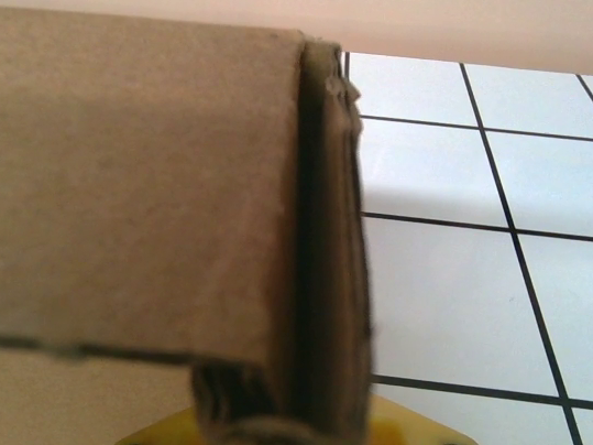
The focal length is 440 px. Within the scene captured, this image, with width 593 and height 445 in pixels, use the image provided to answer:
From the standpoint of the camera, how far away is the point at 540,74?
0.382m

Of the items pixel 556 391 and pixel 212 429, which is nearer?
pixel 212 429

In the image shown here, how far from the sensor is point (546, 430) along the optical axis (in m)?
0.180

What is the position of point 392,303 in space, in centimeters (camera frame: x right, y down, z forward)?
(4.8, 4.0, 21.7)

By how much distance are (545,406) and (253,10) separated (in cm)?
36.0

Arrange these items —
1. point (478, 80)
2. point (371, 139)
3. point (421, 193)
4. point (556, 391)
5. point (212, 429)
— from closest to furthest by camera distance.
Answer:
point (212, 429)
point (556, 391)
point (421, 193)
point (371, 139)
point (478, 80)

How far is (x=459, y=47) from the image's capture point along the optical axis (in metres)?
0.392

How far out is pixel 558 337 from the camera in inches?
8.27

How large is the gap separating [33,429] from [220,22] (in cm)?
34.9

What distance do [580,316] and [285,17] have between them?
320 mm

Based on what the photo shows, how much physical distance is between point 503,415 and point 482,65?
0.308m

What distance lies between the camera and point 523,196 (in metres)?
0.277

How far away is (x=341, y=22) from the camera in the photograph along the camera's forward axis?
1.265 ft

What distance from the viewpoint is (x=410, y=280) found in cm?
22.8

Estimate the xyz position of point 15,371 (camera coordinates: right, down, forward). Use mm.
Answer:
(-120, 64, 177)

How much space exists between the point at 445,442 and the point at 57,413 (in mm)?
164

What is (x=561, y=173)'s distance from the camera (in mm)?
295

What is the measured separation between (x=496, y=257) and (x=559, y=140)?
0.136 metres

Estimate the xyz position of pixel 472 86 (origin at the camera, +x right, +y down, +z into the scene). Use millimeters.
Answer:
(143, -110, 363)

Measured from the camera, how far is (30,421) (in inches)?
6.48

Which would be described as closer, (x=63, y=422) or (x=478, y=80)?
(x=63, y=422)

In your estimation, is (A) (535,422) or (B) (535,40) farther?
(B) (535,40)

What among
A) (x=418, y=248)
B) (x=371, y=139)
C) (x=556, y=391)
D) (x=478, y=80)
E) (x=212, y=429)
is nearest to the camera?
(x=212, y=429)
